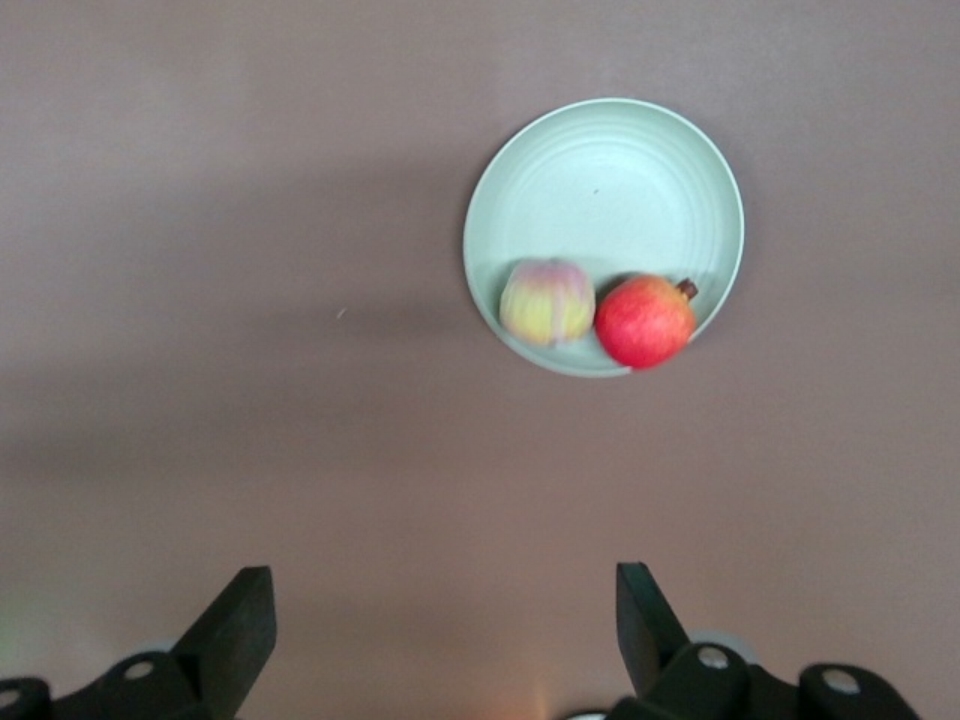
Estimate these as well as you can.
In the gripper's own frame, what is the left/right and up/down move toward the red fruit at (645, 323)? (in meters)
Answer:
0.138 meters to the right; 0.057 meters up
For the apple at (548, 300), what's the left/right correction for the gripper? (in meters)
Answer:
0.063 meters to the right
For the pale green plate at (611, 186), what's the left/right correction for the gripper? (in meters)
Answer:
0.118 meters to the right
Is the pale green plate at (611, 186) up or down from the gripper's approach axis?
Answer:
up
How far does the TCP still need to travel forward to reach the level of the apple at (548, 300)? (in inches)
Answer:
11.6 inches
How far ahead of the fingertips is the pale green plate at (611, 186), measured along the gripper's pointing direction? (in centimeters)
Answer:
33.0 centimeters
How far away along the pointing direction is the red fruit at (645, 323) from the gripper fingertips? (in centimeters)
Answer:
28.8 centimeters
